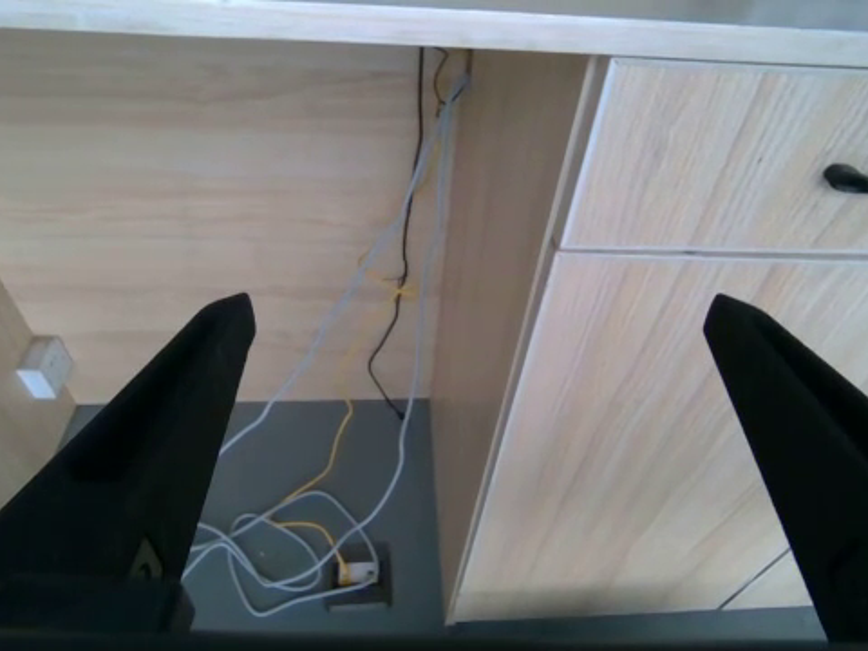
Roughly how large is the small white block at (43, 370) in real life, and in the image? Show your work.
Physical span ≈ 11.0 cm
Endpoints: (30, 395), (59, 341)
Apparent span = √((59 - 30)² + (395 - 341)²) = 61 px
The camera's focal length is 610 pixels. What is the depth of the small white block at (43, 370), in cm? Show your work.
Distance = focal length × physical span / apparent span = 610 × 11.0 / 61 = 110.0 cm
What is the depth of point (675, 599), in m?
0.961
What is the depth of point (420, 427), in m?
1.302
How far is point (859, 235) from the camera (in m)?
0.427
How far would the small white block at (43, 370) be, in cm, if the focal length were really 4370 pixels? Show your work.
Distance = focal length × physical span / apparent span = 4370 × 11.0 / 61 = 788.0 cm
